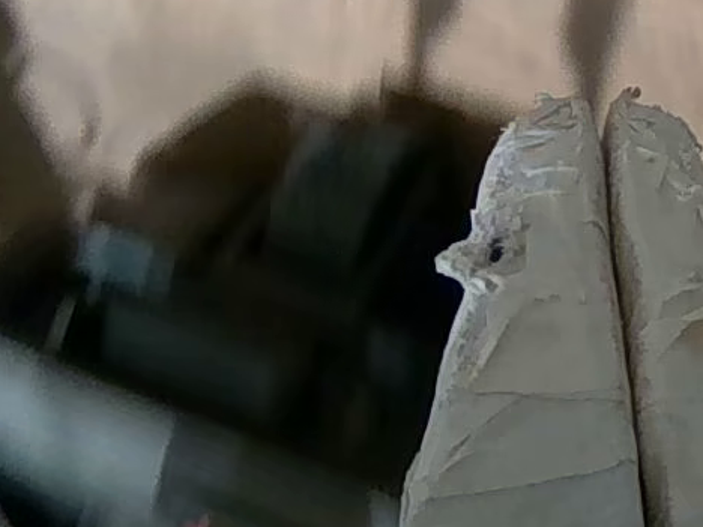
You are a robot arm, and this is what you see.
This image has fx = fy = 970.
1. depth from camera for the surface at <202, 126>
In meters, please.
0.712 meters
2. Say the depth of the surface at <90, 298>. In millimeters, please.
469 millimeters
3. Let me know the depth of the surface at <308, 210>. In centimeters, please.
50.7 centimeters
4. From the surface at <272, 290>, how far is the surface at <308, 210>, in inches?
2.2 inches
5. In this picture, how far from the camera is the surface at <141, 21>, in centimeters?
66.5 centimeters
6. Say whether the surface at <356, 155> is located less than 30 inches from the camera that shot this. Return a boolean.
true
